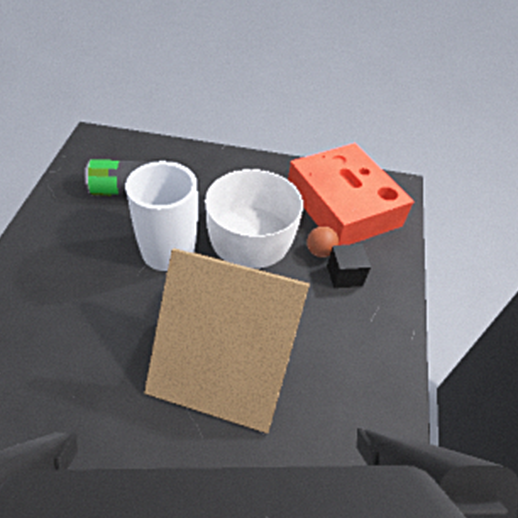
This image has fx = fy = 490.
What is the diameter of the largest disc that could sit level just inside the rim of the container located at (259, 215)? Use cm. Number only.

12.7

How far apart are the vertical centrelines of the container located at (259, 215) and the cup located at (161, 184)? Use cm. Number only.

12.2

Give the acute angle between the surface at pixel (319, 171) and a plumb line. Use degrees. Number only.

90

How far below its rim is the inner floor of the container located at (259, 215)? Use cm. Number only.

6.6

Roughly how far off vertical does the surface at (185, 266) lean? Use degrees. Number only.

38

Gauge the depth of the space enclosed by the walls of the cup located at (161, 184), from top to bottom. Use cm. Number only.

12.0

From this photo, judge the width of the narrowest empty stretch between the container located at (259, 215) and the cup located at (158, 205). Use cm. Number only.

1.5

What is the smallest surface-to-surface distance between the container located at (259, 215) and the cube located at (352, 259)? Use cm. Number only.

5.3

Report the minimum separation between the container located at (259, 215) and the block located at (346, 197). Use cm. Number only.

4.1

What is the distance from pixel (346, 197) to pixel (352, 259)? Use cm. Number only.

11.2

